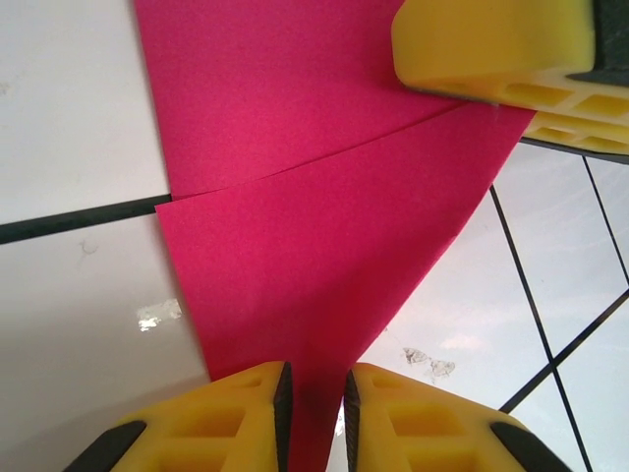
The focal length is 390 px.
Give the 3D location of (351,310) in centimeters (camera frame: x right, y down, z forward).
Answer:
(1.1, 2.0, 10.8)

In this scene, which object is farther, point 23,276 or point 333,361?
point 333,361

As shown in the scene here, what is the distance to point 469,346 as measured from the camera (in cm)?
13.9

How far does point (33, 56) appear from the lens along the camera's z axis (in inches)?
3.34

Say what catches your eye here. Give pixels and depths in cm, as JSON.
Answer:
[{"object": "paper", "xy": [324, 246], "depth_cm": 10.7}]

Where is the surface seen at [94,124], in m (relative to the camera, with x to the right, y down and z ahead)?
(-0.050, -0.026, 0.089)

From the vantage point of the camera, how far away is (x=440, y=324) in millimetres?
134

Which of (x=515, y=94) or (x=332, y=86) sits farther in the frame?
(x=332, y=86)

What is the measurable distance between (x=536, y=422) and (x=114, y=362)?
15.3cm

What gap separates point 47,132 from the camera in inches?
3.28

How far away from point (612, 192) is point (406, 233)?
0.639ft

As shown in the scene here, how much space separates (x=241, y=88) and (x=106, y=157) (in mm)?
40

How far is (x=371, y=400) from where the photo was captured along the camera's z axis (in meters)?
0.071

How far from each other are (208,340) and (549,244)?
166 mm

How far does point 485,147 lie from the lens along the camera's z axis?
11.3cm

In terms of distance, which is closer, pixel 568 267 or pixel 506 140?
pixel 506 140

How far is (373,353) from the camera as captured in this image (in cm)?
11.6

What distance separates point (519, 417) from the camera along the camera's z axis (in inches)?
5.74
